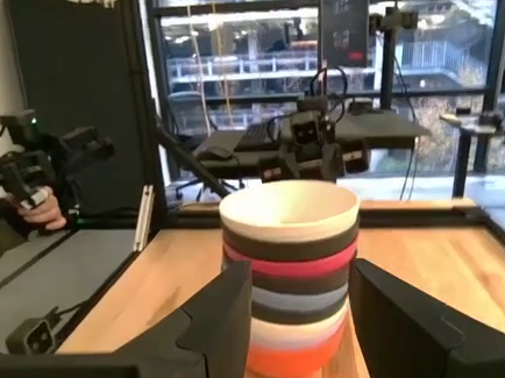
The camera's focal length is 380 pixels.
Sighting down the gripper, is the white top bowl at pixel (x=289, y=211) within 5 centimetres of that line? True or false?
false
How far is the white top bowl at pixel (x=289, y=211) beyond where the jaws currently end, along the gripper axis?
around 34.5 centimetres
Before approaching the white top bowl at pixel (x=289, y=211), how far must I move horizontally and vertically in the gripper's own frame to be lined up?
right by 1.3 centimetres; down by 11.1 centimetres
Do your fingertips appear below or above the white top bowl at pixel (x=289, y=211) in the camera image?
below
